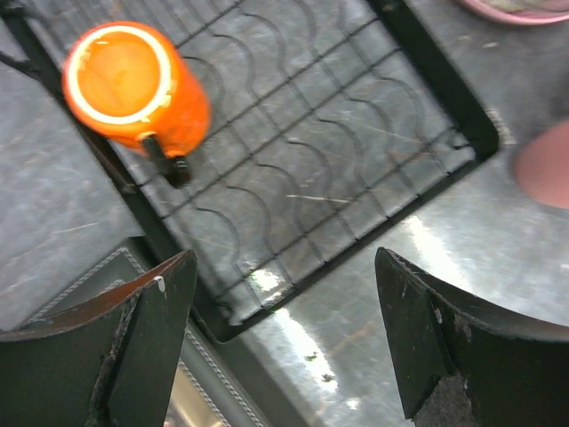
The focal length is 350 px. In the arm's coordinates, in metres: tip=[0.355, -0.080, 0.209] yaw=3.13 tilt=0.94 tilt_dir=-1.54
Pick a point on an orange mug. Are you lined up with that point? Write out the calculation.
Orange mug: at (129, 86)
Going straight down, the gripper lands at: (300, 246)
Offset right in the picture ~ -0.116 m
Offset up in the picture ~ 0.115 m
Picture right, in the arm's axes = (cos(yaw), sin(yaw)) = (cos(3.13), sin(3.13)) = (-1.000, 0.012)
Picture up, in the arm's axes = (-sin(yaw), cos(yaw)) = (-0.012, -1.000)
Move = offset right * picture right + offset up * picture up = -0.116 * (-1.000, 0.012) + 0.115 * (-0.012, -1.000) = (0.115, -0.116) m
New position = tip + move = (0.355, -0.080) + (0.115, -0.116) = (0.470, -0.196) m
Distance to move = sqrt(0.115**2 + (-0.116)**2) = 0.163 m
Lined up (within 0.02 m)? 0.163 >= 0.02, so no
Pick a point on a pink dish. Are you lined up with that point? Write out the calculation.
Pink dish: at (536, 17)
Going straight down, the gripper lands at: (300, 246)
Offset right in the picture ~ 0.221 m
Offset up in the picture ~ 0.213 m
Picture right, in the arm's axes = (cos(yaw), sin(yaw)) = (cos(3.13), sin(3.13)) = (-1.000, 0.012)
Picture up, in the arm's axes = (-sin(yaw), cos(yaw)) = (-0.012, -1.000)
Move = offset right * picture right + offset up * picture up = 0.221 * (-1.000, 0.012) + 0.213 * (-0.012, -1.000) = (-0.224, -0.210) m
New position = tip + move = (0.355, -0.080) + (-0.224, -0.210) = (0.131, -0.290) m
Distance to move = sqrt((-0.224)**2 + (-0.210)**2) = 0.307 m
Lined up (within 0.02 m)? 0.307 >= 0.02, so no
